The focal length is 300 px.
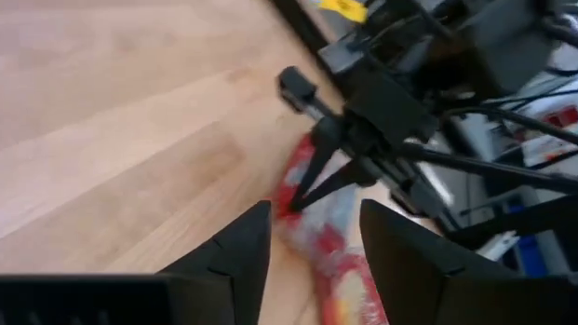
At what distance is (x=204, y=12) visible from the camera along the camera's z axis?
37.7 cm

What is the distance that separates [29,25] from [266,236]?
257mm

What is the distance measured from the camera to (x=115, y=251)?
0.19 m

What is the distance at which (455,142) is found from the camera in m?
0.83

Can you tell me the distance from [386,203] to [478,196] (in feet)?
12.41

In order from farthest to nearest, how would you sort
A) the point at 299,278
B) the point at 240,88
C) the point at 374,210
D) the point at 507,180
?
the point at 507,180 > the point at 240,88 > the point at 299,278 > the point at 374,210

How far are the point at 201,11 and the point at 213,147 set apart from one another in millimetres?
196

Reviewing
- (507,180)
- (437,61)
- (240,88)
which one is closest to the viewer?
(437,61)

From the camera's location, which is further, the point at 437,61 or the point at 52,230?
the point at 437,61

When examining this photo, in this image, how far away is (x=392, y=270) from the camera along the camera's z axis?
0.08 metres

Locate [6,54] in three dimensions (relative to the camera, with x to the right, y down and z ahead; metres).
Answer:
(-0.191, -0.073, 0.203)

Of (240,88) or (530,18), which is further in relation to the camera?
(240,88)

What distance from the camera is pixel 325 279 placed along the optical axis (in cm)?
29.5

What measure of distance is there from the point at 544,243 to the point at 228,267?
3269 mm

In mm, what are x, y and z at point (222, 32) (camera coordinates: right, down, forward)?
(-84, -166, 384)

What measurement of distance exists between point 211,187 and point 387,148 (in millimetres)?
156

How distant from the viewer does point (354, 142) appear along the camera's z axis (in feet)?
0.86

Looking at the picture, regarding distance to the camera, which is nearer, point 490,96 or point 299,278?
point 490,96

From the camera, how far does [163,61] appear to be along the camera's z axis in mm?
295

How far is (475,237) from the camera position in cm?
54.3

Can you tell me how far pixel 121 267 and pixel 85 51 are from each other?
0.575 feet

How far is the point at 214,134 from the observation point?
0.30 metres

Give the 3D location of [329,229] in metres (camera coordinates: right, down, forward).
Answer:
(0.044, 0.074, 0.331)
